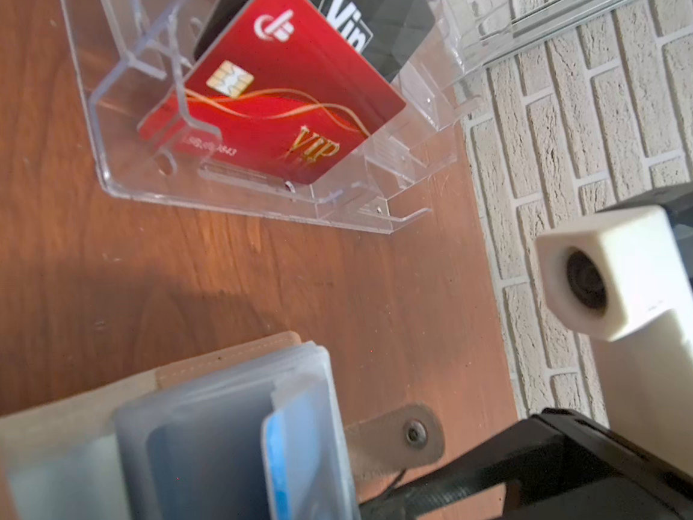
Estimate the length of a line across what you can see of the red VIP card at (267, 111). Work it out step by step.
Actual span ~ 5.3 cm
Opposite edges: (219, 160), (342, 37)
Apparent span = sqrt((342 - 219)**2 + (160 - 37)**2) = 174 px
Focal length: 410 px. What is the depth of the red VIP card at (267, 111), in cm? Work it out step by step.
Depth = focal length * actual span / apparent span = 410 * 5.3 / 174 = 12.5 cm
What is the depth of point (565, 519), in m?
0.110
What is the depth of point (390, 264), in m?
0.262
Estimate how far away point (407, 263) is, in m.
0.292
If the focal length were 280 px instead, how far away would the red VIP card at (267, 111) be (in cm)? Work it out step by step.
Depth = focal length * actual span / apparent span = 280 * 5.3 / 174 = 8.5 cm
